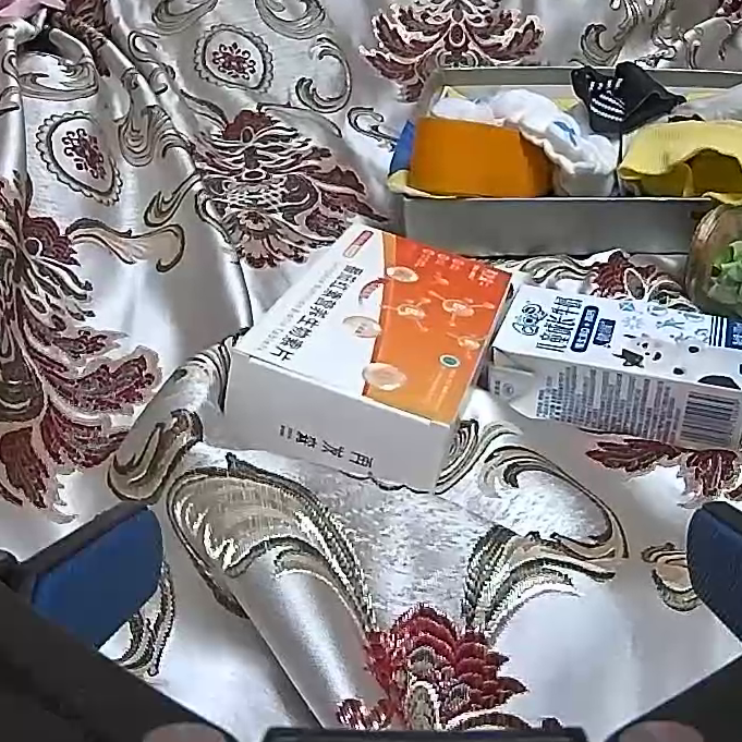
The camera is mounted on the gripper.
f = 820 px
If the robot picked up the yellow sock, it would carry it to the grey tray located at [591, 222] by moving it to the left in the frame.
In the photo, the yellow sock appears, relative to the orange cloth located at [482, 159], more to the right.
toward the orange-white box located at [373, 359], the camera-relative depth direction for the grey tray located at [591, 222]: closer
